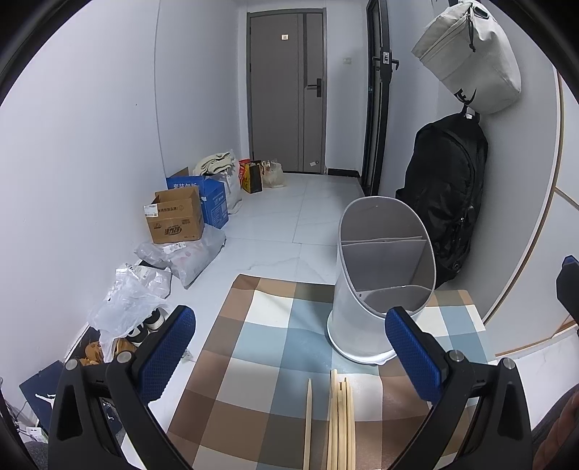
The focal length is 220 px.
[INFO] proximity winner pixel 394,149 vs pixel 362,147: pixel 394,149
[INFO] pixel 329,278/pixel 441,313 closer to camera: pixel 441,313
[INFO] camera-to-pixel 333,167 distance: 239 cm
